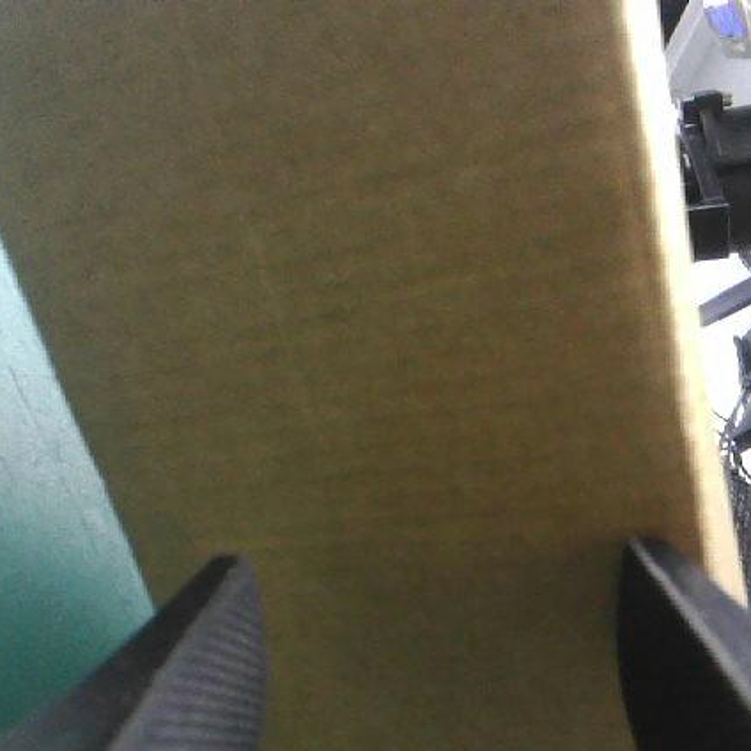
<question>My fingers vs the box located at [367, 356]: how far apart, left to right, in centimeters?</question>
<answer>Left by 1.0 centimeters.</answer>
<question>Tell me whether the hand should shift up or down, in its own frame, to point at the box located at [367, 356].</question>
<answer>Up.</answer>
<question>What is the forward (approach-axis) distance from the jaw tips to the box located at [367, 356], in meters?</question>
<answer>0.014 meters.</answer>
